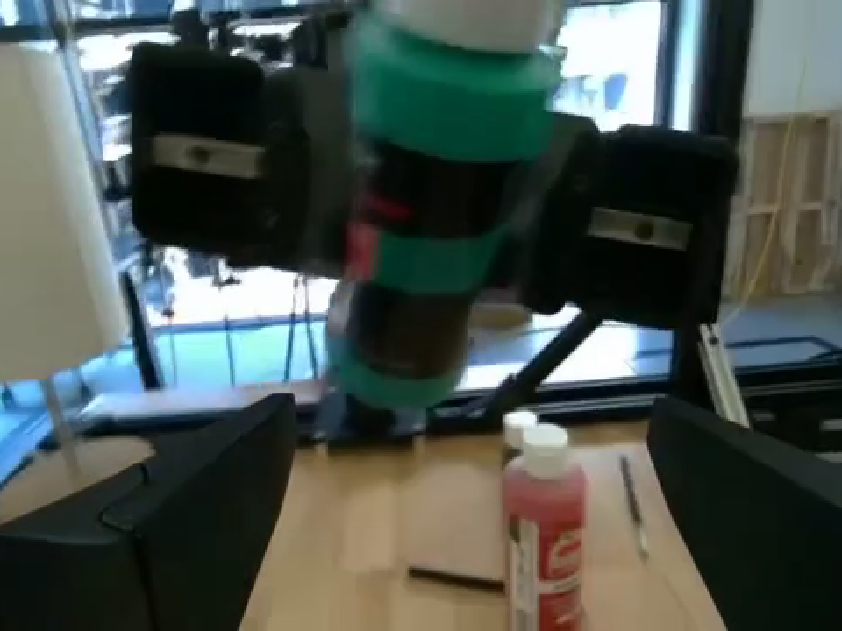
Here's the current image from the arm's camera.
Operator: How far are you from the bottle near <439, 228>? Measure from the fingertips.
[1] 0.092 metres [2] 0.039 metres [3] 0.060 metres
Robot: [2] 0.039 metres
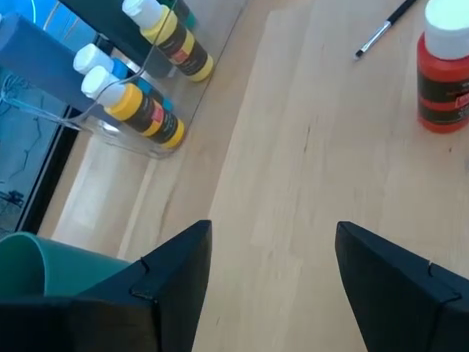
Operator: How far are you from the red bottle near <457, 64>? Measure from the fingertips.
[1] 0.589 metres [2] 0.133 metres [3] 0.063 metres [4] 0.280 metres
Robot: [2] 0.133 metres
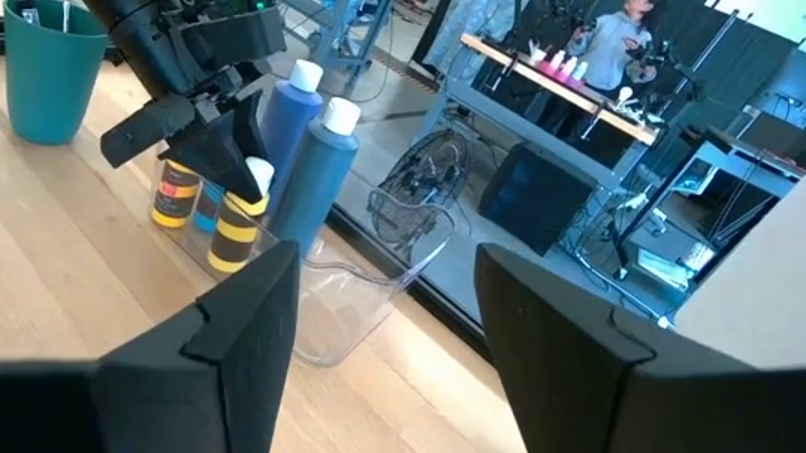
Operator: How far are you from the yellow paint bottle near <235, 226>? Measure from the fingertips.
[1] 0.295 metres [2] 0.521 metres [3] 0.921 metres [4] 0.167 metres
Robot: [1] 0.295 metres
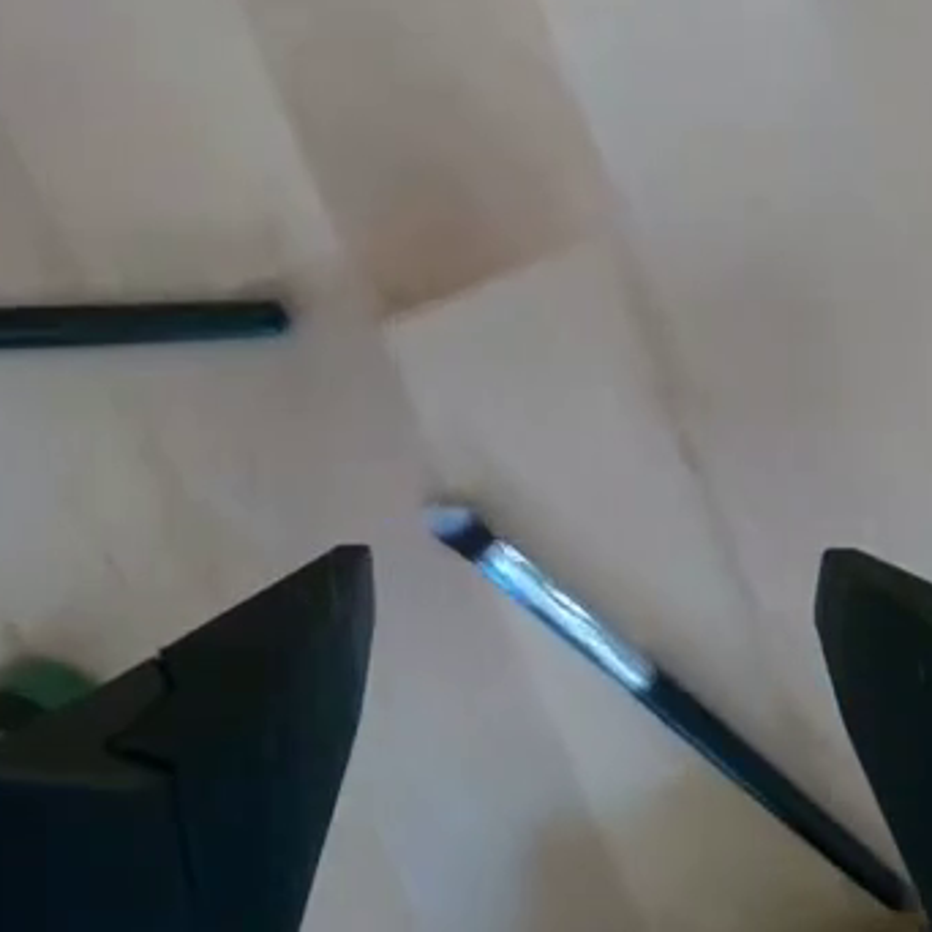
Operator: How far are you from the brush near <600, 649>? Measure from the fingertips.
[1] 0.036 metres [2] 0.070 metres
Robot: [2] 0.070 metres
